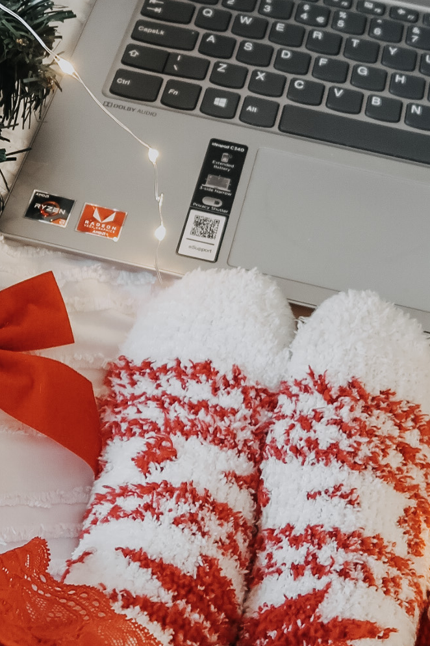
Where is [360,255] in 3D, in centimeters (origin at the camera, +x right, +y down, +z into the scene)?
(9, -4, 58)

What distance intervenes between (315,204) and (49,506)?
24cm

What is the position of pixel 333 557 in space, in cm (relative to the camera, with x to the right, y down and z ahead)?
(7, 13, 54)

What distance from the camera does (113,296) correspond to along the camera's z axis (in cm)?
59

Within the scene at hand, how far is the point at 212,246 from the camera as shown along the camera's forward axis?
576 mm

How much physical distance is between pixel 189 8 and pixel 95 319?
0.23 m

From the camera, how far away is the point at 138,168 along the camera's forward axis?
59cm

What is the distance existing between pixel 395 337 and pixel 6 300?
0.76 feet

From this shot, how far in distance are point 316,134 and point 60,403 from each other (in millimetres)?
239

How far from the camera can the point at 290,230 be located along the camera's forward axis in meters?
0.59

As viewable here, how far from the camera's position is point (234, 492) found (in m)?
0.58

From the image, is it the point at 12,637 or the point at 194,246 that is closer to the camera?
the point at 12,637

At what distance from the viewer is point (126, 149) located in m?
0.59

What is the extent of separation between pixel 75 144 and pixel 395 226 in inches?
8.2

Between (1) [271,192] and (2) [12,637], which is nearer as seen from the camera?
(2) [12,637]

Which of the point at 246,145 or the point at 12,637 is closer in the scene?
the point at 12,637

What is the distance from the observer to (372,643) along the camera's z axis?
1.68 ft

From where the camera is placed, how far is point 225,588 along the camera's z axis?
54 cm

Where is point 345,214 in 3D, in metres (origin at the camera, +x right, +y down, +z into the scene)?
(0.08, -0.07, 0.59)

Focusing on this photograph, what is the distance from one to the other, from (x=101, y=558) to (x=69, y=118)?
0.91ft

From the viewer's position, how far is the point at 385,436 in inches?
22.7
